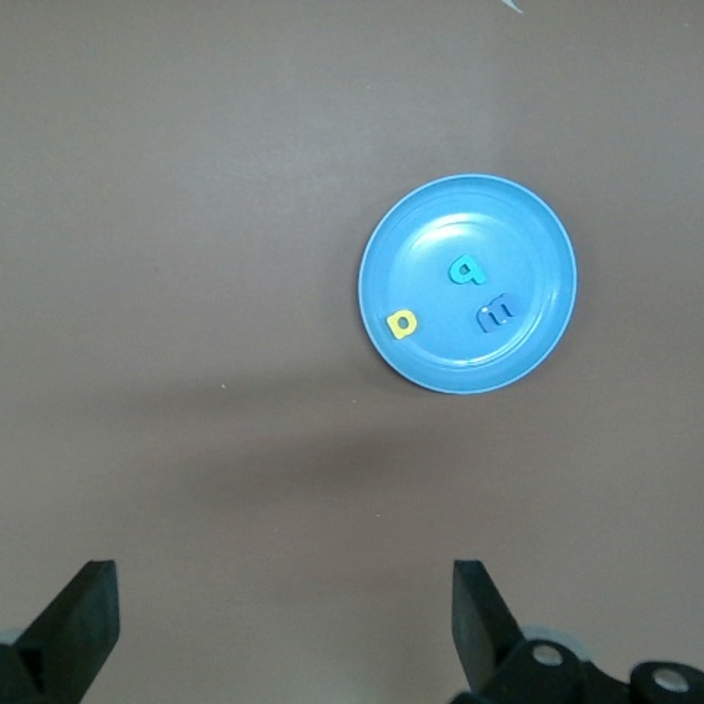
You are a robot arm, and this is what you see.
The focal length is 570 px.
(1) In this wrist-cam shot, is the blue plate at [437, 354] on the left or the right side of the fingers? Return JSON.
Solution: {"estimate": "right"}
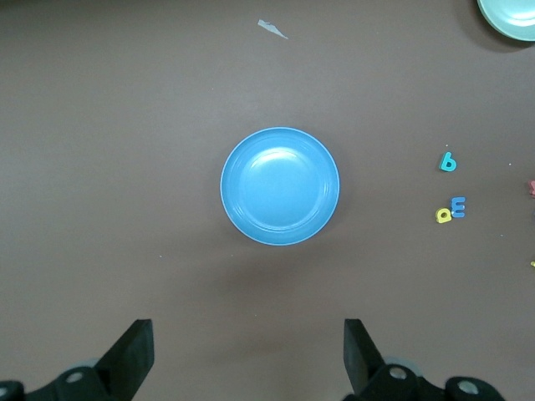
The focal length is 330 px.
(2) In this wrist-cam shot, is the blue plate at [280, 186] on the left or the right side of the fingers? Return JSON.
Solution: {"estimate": "right"}
